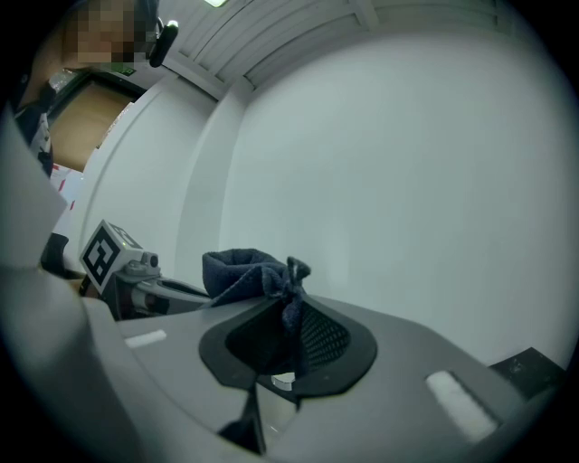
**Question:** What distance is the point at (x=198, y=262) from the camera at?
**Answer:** 50.6 cm

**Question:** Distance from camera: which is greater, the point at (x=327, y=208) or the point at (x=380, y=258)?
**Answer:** The point at (x=327, y=208)

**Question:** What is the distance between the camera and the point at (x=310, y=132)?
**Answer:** 43.3 cm

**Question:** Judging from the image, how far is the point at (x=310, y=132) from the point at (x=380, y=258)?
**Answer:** 46.4 cm

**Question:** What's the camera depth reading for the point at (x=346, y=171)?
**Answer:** 33.1 cm

